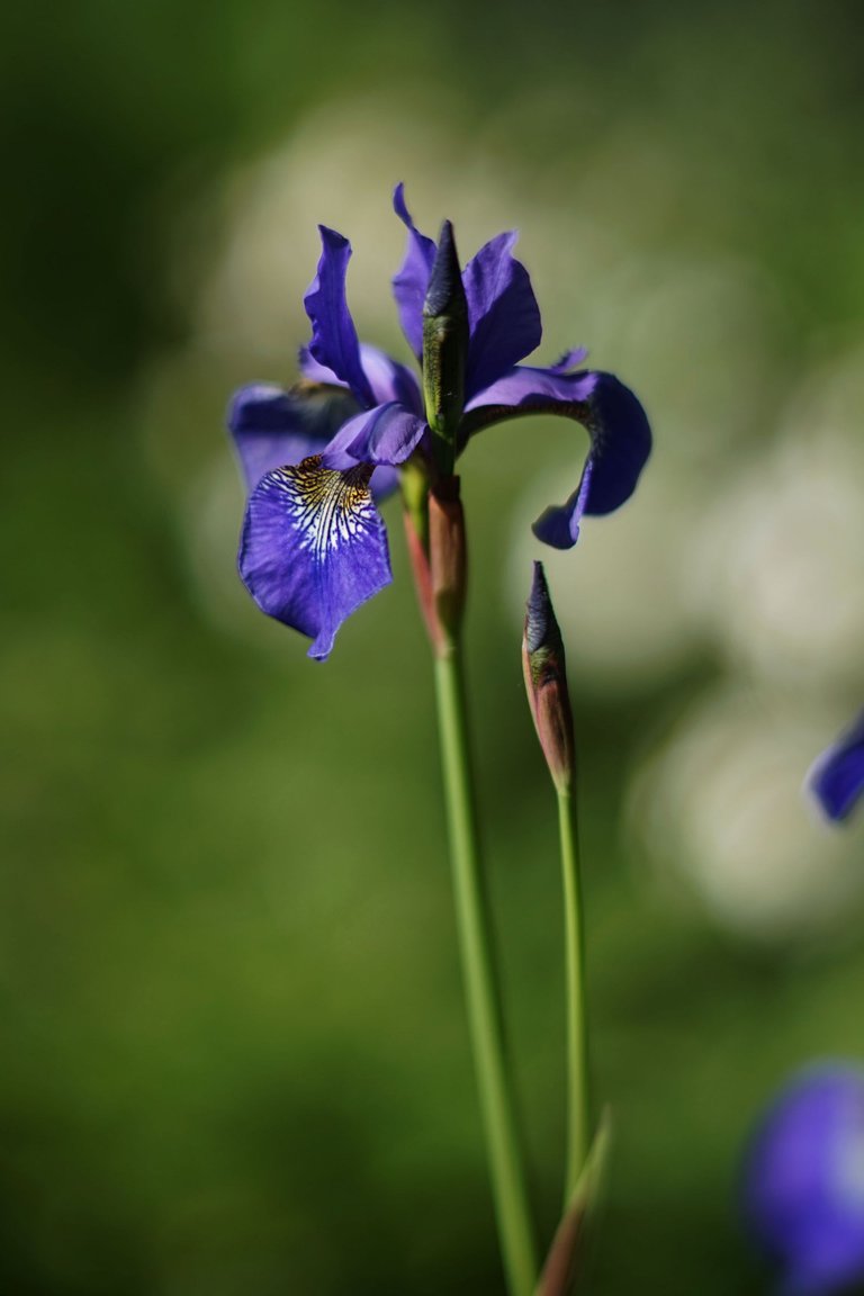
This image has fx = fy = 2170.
teleop here, will the curved petal at [313, 548] fit between the pads at 1.5 inches open? Answer yes or no.
Yes.
Grasp planning: width of the reddish brown bud sheath at [548, 682]? I need it in inches.
0.3 inches.
Calculate the distance from the reddish brown bud sheath at [548, 682] to the green stem at [574, 995]. I need it in inches.
2.3 inches.
What does the flower bud at [444, 348] measure across? I need it in inches.
0.3 inches.
From the image, estimate how long the reddish brown bud sheath at [548, 682] really is. I need it in inches.
1.7 inches.
Let me know the depth of the reddish brown bud sheath at [548, 682]. I need it in inches.
16.4 inches.
